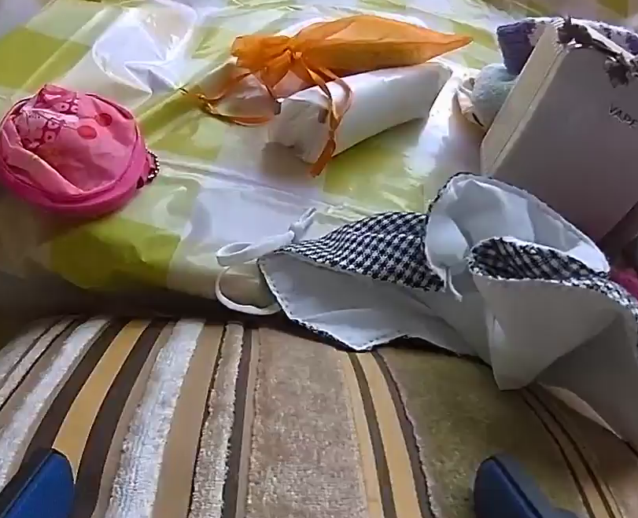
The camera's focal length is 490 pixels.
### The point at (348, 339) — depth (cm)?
18.0 centimetres

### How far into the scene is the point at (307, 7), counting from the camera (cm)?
41.1 centimetres

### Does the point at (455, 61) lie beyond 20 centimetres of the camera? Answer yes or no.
Yes

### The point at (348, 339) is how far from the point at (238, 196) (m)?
0.094 metres

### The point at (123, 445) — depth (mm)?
112 millimetres

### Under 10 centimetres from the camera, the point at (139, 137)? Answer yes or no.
No

